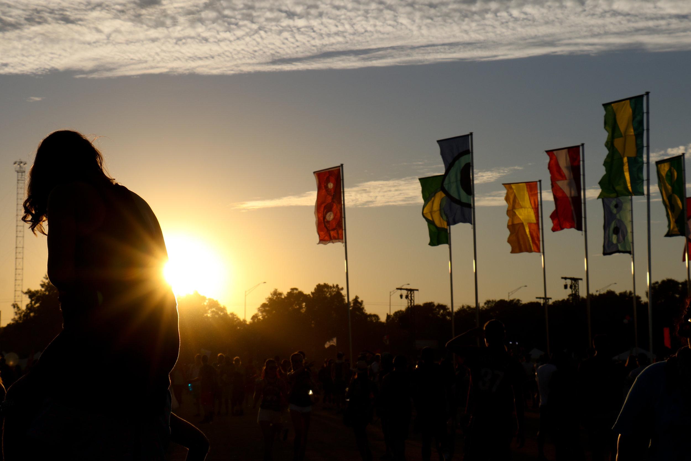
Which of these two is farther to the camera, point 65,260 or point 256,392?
point 256,392

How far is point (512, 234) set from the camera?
32.0m

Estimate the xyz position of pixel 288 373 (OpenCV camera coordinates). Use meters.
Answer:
(-1.27, 3.21, 15.52)

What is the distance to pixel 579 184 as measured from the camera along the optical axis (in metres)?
29.3

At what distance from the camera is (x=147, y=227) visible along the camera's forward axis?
231 cm

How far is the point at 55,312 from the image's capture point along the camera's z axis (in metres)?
76.9

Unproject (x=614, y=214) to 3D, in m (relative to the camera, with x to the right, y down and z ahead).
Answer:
(11.68, -0.70, 29.98)

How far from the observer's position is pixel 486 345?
26.4ft

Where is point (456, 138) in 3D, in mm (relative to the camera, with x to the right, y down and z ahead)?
(4628, -3860, 28859)

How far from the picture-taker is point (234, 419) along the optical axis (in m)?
26.3

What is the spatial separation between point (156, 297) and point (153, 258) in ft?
0.45

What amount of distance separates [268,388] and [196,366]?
1521 cm

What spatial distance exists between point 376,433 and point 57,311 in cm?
5888

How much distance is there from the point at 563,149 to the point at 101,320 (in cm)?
2921

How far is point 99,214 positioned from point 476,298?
3229cm

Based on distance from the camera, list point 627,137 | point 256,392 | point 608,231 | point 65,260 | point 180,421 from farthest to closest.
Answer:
point 608,231, point 627,137, point 256,392, point 180,421, point 65,260

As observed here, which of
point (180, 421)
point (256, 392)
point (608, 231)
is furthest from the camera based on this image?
point (608, 231)

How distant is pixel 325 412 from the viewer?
3019cm

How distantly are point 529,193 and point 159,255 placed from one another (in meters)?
30.5

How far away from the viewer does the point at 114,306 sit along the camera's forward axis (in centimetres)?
210

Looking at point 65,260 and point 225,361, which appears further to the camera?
point 225,361

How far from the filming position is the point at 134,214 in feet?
7.44
